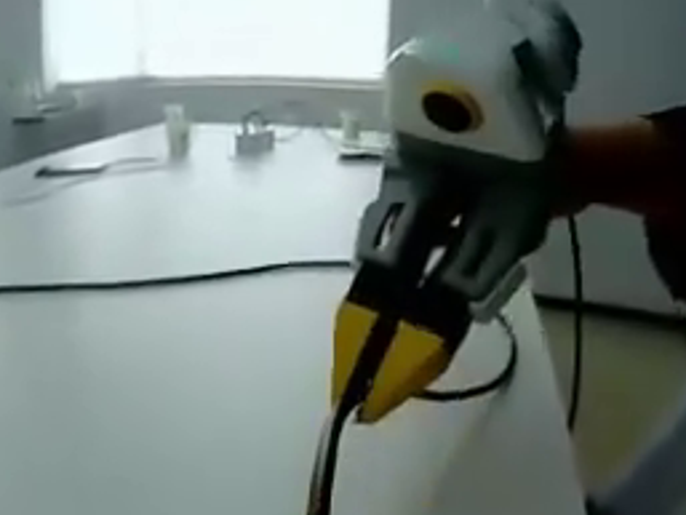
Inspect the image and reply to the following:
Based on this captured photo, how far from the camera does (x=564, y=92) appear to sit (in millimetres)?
231

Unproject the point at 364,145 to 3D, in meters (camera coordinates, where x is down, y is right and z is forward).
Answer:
(-0.323, 0.063, 1.603)

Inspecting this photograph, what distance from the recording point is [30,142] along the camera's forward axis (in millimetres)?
2430

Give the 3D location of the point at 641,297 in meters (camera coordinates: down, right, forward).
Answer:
(0.144, 1.396, 2.373)

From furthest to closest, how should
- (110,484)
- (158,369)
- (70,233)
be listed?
1. (70,233)
2. (158,369)
3. (110,484)

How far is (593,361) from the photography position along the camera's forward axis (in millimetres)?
2085

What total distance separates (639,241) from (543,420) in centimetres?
226.7

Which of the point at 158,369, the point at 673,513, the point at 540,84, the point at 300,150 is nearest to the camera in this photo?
the point at 540,84

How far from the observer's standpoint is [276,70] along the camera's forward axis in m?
2.410

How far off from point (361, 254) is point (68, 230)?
638mm

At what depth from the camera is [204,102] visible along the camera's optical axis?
2.457 m

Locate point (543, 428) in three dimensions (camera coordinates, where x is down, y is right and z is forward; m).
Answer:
(0.118, 0.146, 0.374)

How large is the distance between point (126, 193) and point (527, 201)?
863mm

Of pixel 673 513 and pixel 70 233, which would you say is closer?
pixel 673 513

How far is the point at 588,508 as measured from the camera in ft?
0.997

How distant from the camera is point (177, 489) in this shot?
295 millimetres

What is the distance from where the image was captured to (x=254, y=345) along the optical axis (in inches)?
18.39

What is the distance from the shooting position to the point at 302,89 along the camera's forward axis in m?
2.362

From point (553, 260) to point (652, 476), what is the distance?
2.260 meters

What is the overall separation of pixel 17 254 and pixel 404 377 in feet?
2.038

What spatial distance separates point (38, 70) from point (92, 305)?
2.633 metres

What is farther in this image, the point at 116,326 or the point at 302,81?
the point at 302,81

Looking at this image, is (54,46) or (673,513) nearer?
(673,513)
